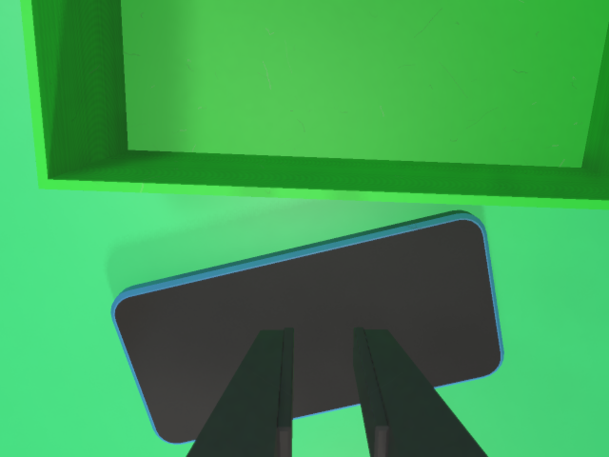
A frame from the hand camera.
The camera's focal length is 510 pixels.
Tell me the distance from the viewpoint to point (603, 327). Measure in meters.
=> 0.201 m
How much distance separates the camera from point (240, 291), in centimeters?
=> 18.4 cm
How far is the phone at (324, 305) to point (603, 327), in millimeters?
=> 113 mm
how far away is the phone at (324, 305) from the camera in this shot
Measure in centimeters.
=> 18.7 cm
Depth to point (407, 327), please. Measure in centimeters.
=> 19.0 cm
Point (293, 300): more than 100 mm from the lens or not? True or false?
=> true
